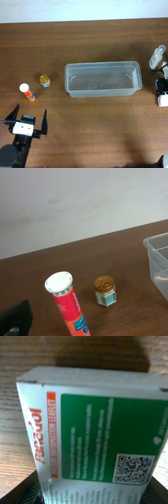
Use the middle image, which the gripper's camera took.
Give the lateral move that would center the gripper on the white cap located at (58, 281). Roughly 5.5 cm left for the white cap located at (58, 281).
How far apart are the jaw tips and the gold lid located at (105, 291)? About 19.5 cm.
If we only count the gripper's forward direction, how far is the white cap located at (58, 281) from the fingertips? 7.3 cm from the fingertips.
